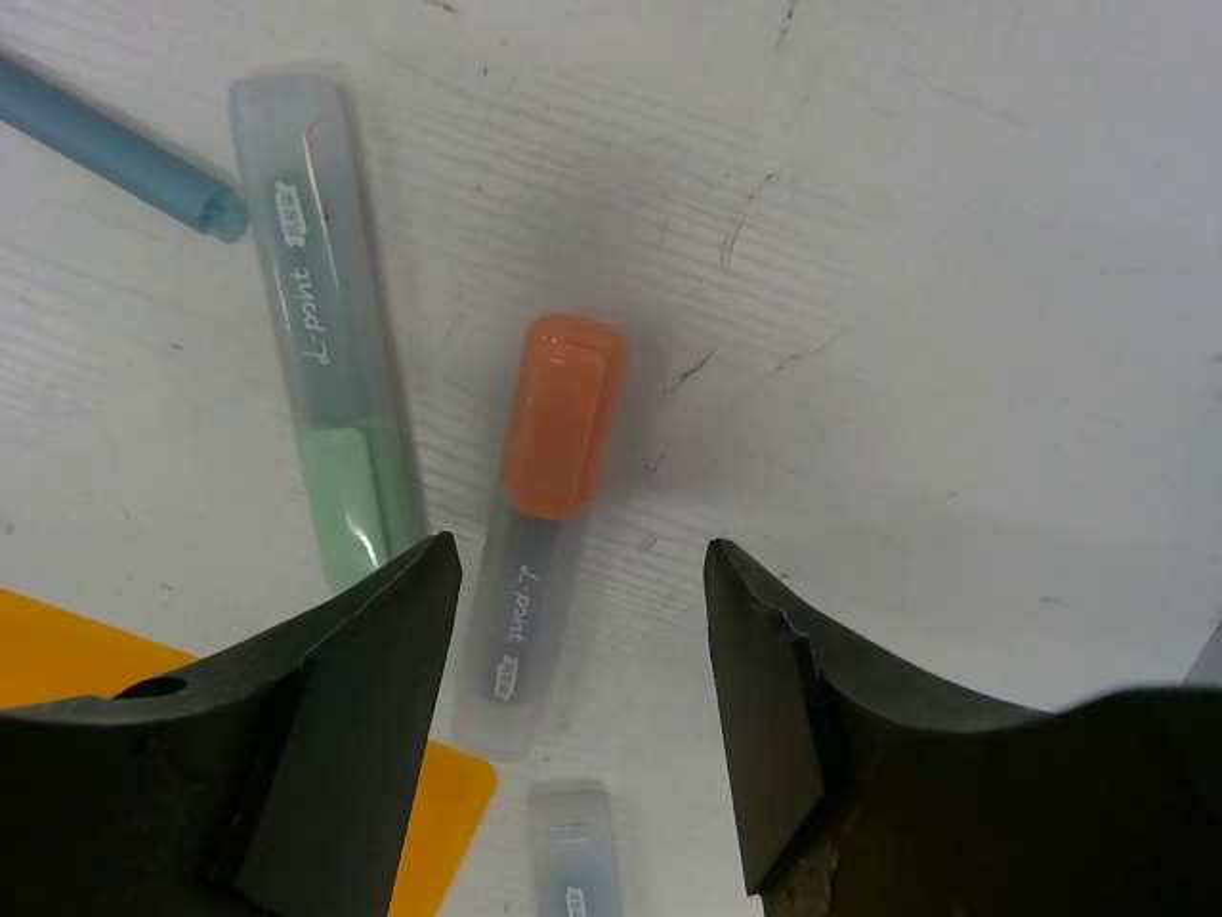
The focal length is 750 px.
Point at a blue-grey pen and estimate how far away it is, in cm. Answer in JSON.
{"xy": [41, 109], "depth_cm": 15.5}
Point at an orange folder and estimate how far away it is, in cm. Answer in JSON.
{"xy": [58, 654], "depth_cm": 20.0}
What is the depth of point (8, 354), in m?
0.176
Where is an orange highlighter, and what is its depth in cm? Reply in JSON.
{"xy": [575, 358], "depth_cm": 16.4}
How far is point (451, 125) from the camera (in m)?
0.163
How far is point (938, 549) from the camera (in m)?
0.197
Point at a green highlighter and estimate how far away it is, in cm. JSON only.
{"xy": [291, 125], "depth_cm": 15.6}
